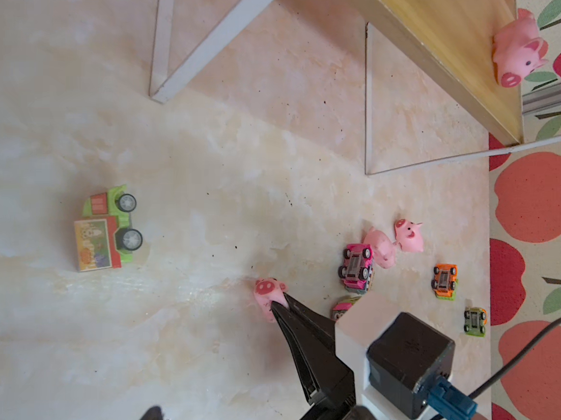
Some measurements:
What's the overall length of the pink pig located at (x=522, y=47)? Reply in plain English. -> I'd say 4.1 centimeters.
